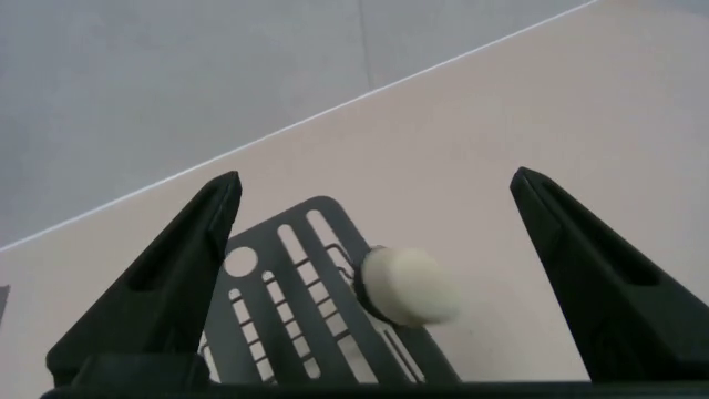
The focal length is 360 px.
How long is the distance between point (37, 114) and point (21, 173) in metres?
0.09

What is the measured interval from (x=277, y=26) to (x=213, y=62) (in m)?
0.11

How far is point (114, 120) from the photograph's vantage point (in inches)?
19.58

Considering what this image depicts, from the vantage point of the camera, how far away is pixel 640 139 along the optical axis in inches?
20.46

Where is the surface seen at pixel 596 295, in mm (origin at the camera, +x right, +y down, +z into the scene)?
(60, 22, 89)

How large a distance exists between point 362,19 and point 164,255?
1.952 ft

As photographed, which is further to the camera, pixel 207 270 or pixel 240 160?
pixel 240 160

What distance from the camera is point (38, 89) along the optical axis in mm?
435

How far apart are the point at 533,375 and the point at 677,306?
11.72 inches

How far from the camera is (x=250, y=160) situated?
599 millimetres

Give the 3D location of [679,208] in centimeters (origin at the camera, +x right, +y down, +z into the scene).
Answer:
(38.8, 0.2, 42.7)

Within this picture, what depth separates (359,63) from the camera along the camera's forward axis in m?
0.64

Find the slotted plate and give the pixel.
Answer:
[281,299]

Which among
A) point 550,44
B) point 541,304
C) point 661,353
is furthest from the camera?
point 550,44

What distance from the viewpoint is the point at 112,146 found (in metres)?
0.52

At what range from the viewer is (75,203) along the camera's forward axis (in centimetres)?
53.6

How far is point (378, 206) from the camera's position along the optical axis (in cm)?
49.9

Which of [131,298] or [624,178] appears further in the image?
[624,178]
